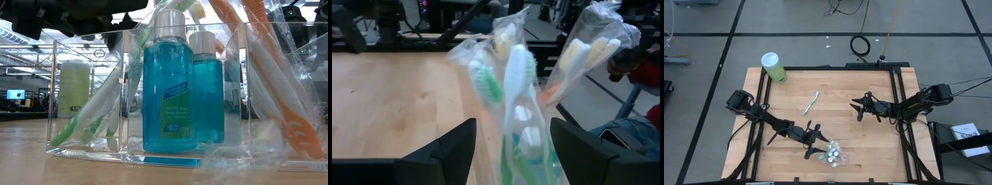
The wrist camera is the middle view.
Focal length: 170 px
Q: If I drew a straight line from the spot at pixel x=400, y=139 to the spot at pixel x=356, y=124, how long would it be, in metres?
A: 0.079
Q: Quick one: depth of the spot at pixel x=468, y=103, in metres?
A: 0.332
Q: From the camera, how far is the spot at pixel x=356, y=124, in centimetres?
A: 25.7
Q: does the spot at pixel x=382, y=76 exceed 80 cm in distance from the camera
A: nope
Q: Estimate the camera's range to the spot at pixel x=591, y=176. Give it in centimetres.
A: 6.7
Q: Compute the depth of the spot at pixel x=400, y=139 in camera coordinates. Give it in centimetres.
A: 24.4
